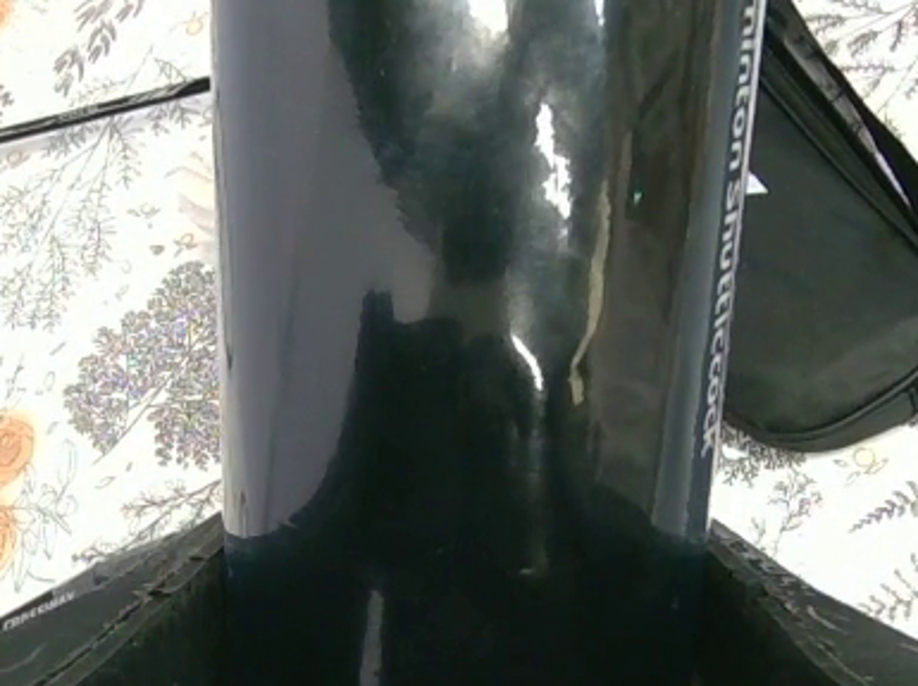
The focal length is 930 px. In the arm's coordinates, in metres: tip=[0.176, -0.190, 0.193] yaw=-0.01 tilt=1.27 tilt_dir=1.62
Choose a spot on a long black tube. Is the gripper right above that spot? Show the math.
Long black tube: pixel (489, 41)
Going straight down, the gripper lands at: (463, 539)
Gap right in the picture ≈ 0.016 m
Gap up in the picture ≈ 0.025 m
Picture right, in the arm's axes = (cos(yaw), sin(yaw)) = (cos(-0.01), sin(-0.01)) = (1.000, -0.010)
Picture up, in the arm's axes = (-sin(yaw), cos(yaw)) = (0.010, 1.000)
Move = gap right × picture right + gap up × picture up = 0.016 × (1.000, -0.010) + 0.025 × (0.010, 1.000) = (0.016, 0.025) m
New position = tip + move = (0.176, -0.190) + (0.016, 0.025) = (0.192, -0.165) m
Length of the move = √(0.016² + 0.025²) = 0.030 m
Lined up (within 0.02 m)? 0.030 ≥ 0.02, so no
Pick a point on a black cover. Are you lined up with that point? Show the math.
Black cover: pixel (857, 277)
Going straight down, the gripper lands at: (463, 539)
Gap right in the picture ≈ 0.113 m
Gap up in the picture ≈ 0.137 m
Picture right, in the arm's axes = (cos(yaw), sin(yaw)) = (cos(-0.01), sin(-0.01)) = (1.000, -0.010)
Picture up, in the arm's axes = (-sin(yaw), cos(yaw)) = (0.010, 1.000)
Move = gap right × picture right + gap up × picture up = 0.113 × (1.000, -0.010) + 0.137 × (0.010, 1.000) = (0.114, 0.136) m
New position = tip + move = (0.176, -0.190) + (0.114, 0.136) = (0.290, -0.054) m
Length of the move = √(0.114² + 0.136²) = 0.177 m
Lined up (within 0.02 m)? 0.177 ≥ 0.02, so no
